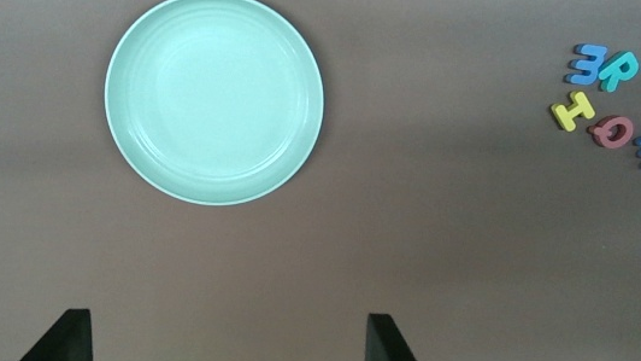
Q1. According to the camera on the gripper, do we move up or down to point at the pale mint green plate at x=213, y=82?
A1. Up

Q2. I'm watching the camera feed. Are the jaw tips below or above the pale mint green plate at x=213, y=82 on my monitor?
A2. Below

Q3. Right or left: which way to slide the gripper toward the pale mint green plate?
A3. Left

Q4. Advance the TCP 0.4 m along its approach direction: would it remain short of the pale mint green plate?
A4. No

